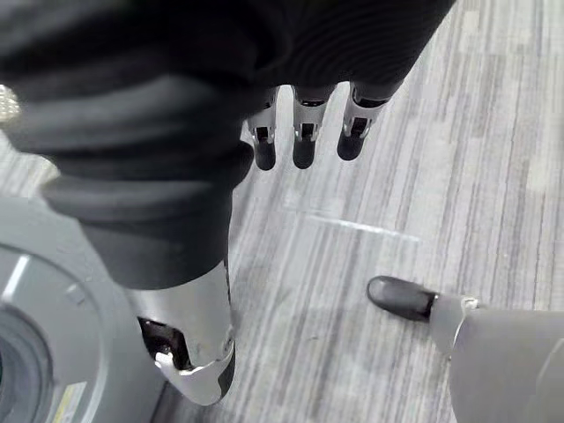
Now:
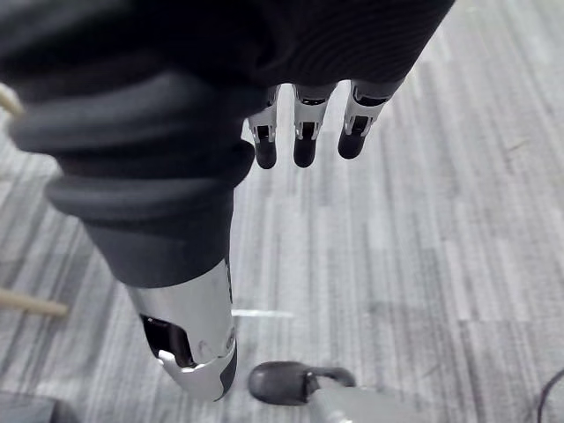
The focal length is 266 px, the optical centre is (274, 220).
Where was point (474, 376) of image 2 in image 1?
out of view
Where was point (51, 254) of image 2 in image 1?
hidden
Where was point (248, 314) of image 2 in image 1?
[372, 230]
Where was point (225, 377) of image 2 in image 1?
on the gripper
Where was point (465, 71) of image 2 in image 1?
out of view
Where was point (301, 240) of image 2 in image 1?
[443, 169]
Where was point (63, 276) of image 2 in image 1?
hidden
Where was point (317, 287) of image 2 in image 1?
[453, 219]
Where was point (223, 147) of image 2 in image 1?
on the gripper
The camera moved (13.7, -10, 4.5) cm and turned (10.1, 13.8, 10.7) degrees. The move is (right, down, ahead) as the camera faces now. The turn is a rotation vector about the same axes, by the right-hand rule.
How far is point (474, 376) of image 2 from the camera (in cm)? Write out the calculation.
In image 1: out of view, so can't triangulate
Depth by eye ~ 46.8 cm
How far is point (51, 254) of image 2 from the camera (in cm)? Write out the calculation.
In image 1: hidden, so can't triangulate
Depth by eye ~ 68.9 cm
